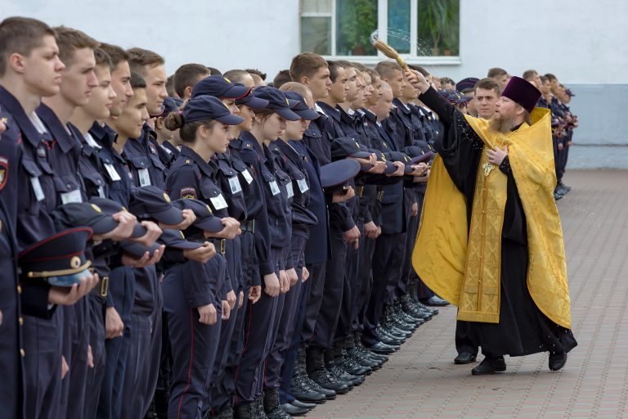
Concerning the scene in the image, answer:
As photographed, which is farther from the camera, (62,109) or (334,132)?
(334,132)

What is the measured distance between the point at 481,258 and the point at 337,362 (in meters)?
1.35

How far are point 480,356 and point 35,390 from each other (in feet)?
34.3

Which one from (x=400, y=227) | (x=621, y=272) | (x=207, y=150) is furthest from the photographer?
(x=621, y=272)

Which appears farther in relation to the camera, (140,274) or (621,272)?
(621,272)

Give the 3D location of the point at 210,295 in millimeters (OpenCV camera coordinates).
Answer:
(-517, 431, 11019)

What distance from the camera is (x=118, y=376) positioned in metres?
9.81

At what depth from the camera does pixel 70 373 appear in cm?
855

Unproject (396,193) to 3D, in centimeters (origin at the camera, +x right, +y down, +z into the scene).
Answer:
(70, -13, 1867)

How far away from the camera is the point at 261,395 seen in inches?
514

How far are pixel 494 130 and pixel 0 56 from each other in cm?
921

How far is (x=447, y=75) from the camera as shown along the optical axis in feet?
167

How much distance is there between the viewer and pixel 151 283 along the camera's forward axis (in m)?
10.0

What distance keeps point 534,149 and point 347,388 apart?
2.53 m

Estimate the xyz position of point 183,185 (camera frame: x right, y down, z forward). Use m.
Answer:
(-0.66, -0.12, 11.21)

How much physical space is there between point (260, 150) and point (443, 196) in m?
4.34

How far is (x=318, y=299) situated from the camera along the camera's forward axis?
15.1 metres

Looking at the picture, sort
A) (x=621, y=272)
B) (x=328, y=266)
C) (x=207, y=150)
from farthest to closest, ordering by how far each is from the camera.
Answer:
(x=621, y=272) > (x=328, y=266) > (x=207, y=150)

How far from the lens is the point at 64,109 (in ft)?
28.6

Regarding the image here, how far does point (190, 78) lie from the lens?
49.4ft

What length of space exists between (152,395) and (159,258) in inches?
48.3

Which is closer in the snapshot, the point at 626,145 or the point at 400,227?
the point at 400,227

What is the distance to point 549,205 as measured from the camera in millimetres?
16623
